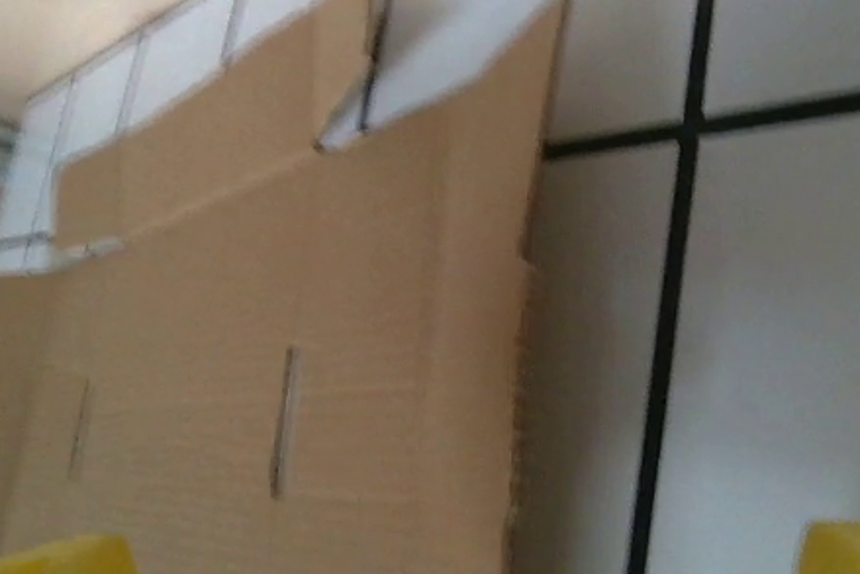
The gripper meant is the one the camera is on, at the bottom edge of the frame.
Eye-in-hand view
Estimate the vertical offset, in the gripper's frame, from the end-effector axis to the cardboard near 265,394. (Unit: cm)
It's 4.8cm down.
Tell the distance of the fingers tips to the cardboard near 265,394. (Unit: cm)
The fingertips are 12.8cm from the cardboard near 265,394.
